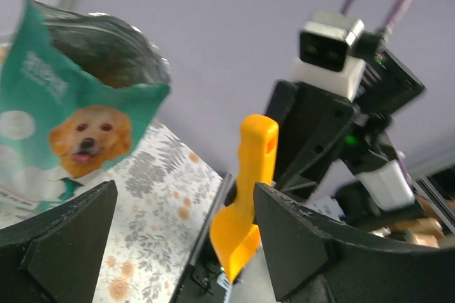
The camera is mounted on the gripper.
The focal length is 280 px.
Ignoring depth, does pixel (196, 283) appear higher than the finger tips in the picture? No.
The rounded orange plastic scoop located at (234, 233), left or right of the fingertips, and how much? Right: 4.7 cm.
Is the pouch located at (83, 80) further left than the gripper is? Yes.
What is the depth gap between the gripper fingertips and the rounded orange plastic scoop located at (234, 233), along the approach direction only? About 2.8 cm.
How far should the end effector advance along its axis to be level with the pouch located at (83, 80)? About 15.6 cm.
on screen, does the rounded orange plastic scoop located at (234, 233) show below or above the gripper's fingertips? Below.
